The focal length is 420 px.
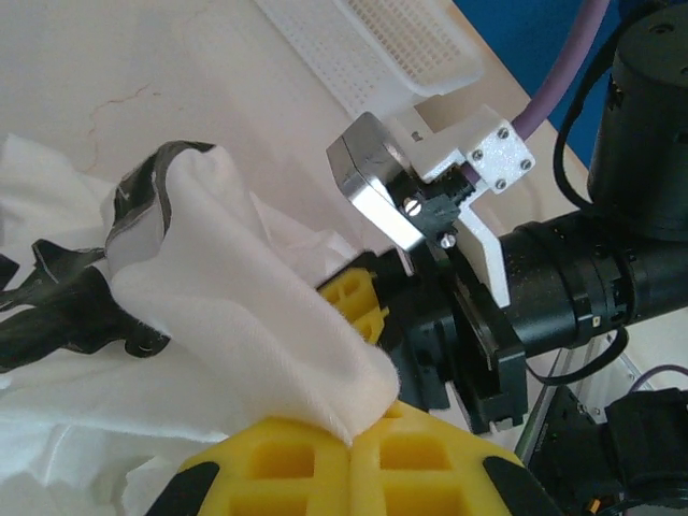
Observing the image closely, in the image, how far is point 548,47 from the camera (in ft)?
1.891

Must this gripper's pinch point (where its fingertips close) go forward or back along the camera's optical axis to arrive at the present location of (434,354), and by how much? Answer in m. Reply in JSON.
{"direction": "forward", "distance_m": 0.074}

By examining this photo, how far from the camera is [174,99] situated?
15.37 inches

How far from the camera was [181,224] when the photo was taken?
3.62 inches

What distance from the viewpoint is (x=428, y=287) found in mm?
171

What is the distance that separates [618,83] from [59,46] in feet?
1.329

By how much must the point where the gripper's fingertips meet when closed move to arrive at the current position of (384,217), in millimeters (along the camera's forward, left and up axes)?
(44, -11, 48)

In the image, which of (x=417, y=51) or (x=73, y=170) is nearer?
(x=73, y=170)

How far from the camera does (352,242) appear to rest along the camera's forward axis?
1.424 ft

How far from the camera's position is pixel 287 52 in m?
0.534

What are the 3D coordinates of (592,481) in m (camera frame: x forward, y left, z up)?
(0.396, -0.235, -0.212)

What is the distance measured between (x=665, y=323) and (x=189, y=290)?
0.745 m

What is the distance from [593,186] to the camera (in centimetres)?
16.7

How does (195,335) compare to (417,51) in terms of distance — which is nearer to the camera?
(195,335)

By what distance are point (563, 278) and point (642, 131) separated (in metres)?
0.061

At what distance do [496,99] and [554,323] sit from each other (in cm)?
55.7

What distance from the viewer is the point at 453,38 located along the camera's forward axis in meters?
0.626

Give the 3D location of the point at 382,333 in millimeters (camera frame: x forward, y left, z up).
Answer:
(168, -15, -30)

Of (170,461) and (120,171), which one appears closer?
(170,461)

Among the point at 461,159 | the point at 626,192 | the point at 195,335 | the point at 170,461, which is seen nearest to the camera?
the point at 195,335

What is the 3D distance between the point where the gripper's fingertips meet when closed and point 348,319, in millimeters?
95

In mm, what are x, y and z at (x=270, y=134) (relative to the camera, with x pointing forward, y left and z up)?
(443, 78, 128)

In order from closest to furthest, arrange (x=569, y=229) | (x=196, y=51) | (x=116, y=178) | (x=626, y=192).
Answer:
(x=626, y=192) → (x=569, y=229) → (x=116, y=178) → (x=196, y=51)

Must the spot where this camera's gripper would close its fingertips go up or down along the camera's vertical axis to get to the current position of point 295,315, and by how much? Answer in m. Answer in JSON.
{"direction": "up", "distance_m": 0.024}

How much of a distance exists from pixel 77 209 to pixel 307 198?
211 mm

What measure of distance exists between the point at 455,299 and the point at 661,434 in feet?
1.035

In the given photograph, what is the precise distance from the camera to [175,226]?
0.305ft
